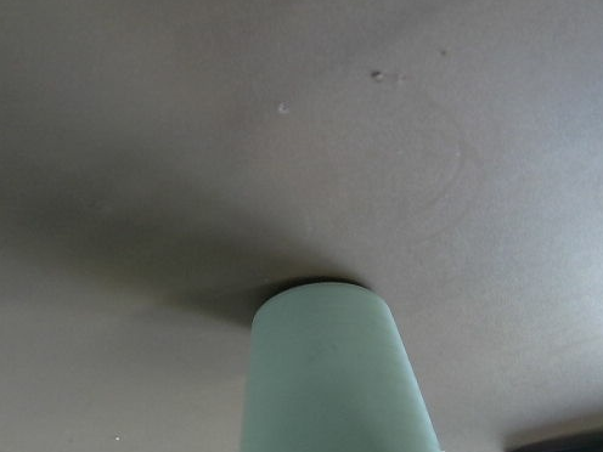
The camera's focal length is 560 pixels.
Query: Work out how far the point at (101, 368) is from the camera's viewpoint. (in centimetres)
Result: 25.9 centimetres
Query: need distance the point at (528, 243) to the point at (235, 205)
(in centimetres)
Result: 11.0 centimetres
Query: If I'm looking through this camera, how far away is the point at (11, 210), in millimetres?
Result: 171 millimetres
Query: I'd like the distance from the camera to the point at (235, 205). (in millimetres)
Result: 179 millimetres
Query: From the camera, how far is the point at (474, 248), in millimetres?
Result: 210 millimetres
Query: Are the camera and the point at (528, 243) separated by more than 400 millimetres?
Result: No
